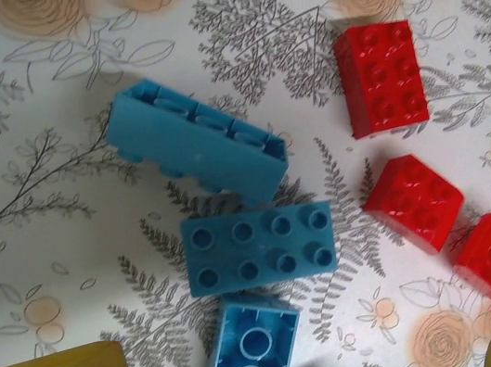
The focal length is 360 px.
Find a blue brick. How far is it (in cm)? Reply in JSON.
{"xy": [160, 125], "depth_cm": 12.5}
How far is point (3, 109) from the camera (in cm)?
14.1
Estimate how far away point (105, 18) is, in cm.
14.9
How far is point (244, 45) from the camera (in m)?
0.17
